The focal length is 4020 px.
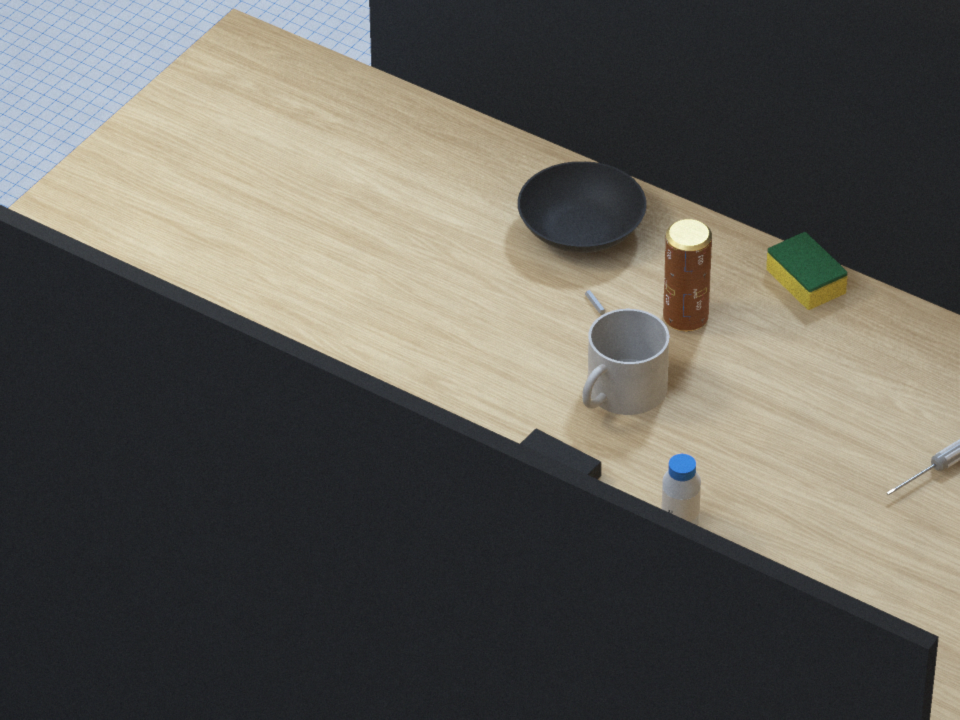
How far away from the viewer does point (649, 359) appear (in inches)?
178.15

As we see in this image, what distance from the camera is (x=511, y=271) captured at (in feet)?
15.59

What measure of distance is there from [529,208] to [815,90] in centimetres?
47.5

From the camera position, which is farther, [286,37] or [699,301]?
[286,37]

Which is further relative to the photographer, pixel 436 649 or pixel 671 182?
pixel 671 182

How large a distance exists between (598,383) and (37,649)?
76.0 centimetres

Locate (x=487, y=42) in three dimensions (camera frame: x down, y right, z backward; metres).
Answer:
(-0.423, 0.010, -5.360)

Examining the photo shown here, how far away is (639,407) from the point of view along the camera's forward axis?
4569 millimetres

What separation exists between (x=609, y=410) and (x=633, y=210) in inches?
12.76

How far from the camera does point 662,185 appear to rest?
17.487 ft

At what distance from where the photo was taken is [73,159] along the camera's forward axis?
4.91m

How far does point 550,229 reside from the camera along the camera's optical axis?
4800mm

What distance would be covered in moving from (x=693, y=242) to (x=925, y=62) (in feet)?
1.67

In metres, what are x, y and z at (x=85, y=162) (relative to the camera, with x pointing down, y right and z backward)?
(-0.241, -0.481, -4.901)

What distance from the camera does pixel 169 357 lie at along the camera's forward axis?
167.58 inches

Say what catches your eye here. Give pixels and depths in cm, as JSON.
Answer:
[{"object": "can", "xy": [687, 275], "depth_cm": 460.9}, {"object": "bottle", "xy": [682, 488], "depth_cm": 439.6}]

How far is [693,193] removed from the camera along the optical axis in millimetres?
5305
